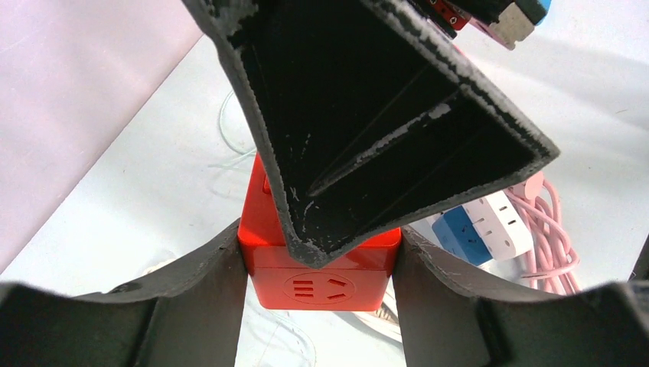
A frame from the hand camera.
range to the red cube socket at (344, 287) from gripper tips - 29 millimetres
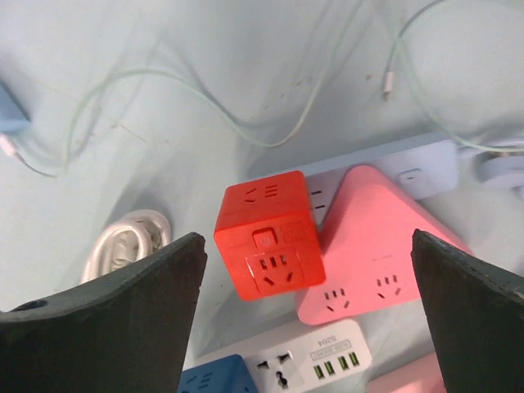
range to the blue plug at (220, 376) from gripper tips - 174 millimetres
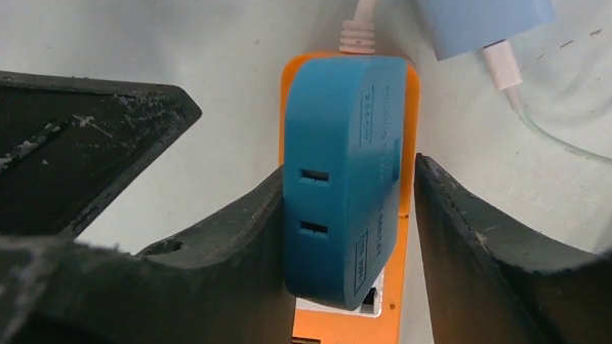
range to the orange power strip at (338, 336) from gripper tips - 72 millimetres
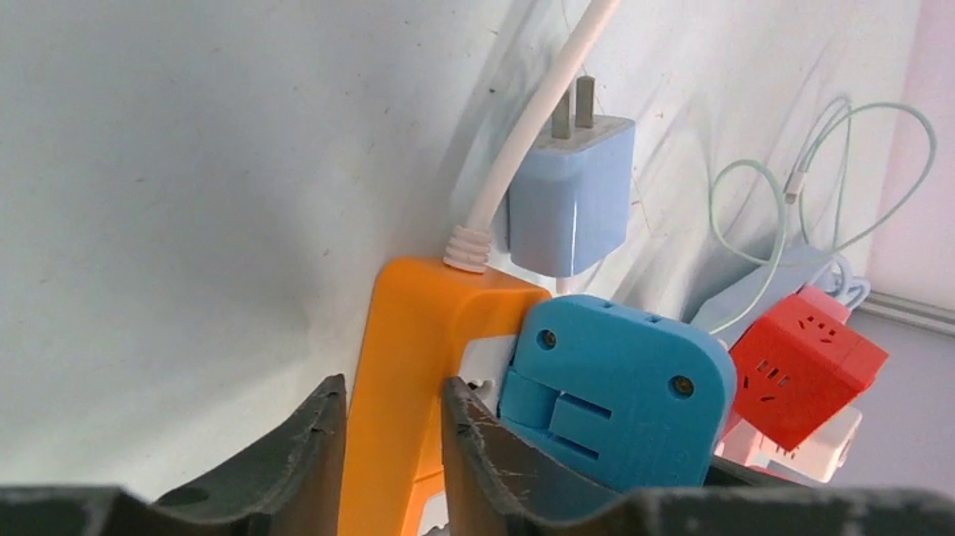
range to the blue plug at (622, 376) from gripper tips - 59 millimetres
